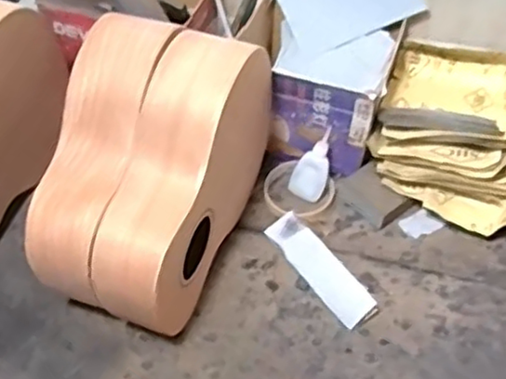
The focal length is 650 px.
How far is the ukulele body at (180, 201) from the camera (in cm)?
67.3
